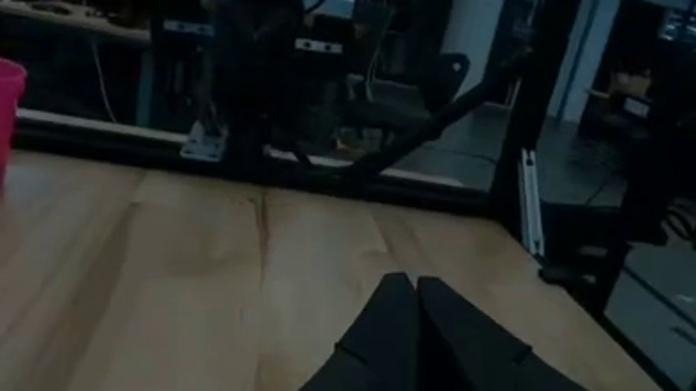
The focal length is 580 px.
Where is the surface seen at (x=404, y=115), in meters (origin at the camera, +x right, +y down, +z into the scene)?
(0.283, -0.398, 2.880)

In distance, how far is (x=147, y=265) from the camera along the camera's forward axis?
500 millimetres

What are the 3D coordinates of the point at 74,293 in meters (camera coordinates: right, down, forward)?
(-0.204, 0.074, 0.437)

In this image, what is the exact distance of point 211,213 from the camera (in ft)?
2.084

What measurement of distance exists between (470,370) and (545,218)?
0.748 m

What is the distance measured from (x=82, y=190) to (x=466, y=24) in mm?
4795

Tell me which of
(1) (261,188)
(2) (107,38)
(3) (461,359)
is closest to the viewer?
(3) (461,359)

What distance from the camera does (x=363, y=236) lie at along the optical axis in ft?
2.147

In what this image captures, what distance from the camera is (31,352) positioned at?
365mm

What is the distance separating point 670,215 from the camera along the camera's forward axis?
0.869m

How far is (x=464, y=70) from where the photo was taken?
2.706 m

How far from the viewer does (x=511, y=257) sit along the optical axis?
68.7 cm

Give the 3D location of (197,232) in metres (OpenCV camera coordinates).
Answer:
(-0.149, 0.038, 0.578)

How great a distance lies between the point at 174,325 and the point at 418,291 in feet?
1.176

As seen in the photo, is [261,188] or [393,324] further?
[261,188]

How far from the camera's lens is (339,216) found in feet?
2.306

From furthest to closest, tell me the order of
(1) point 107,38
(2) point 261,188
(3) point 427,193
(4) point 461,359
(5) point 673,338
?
(1) point 107,38
(5) point 673,338
(3) point 427,193
(2) point 261,188
(4) point 461,359

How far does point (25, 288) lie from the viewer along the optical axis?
1.410ft

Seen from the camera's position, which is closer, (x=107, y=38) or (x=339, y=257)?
(x=339, y=257)

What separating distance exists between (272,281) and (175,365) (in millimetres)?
148

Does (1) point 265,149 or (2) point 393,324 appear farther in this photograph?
(1) point 265,149

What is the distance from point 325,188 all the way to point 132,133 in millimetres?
281
